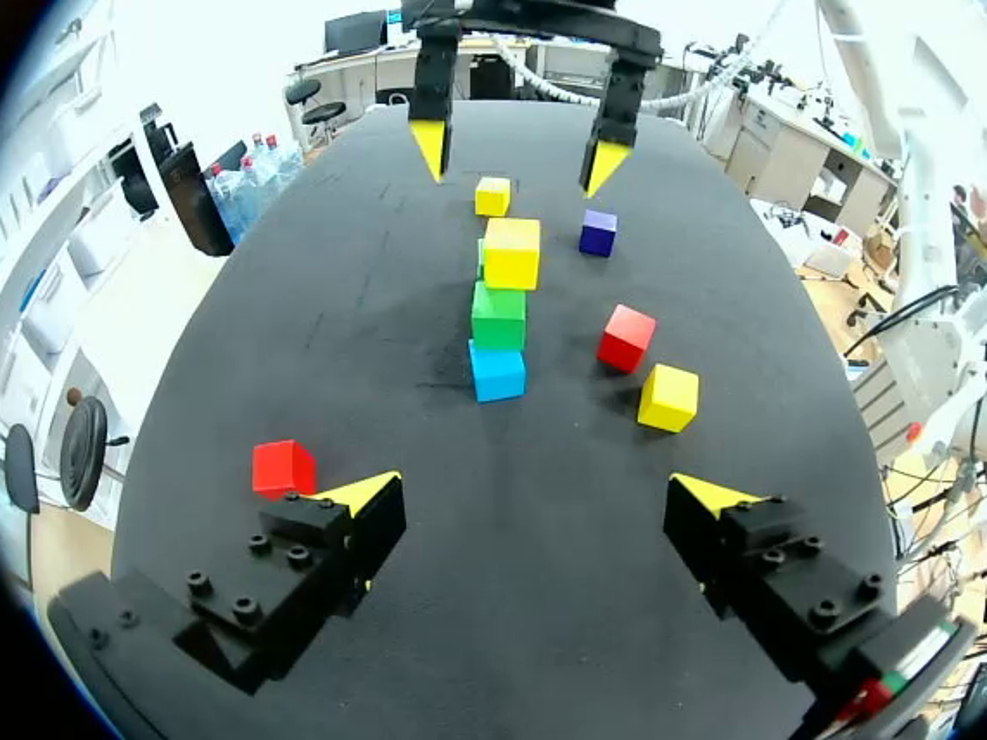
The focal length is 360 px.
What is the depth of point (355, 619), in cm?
14.2
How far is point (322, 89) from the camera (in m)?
2.257
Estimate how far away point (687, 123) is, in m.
2.176
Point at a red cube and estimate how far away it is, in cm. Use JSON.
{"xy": [626, 338], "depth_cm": 23.6}
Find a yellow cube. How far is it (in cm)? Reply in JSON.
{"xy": [673, 391], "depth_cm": 21.3}
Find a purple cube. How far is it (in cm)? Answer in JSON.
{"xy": [598, 225], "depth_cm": 31.0}
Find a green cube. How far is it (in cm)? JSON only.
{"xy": [495, 308], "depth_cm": 20.4}
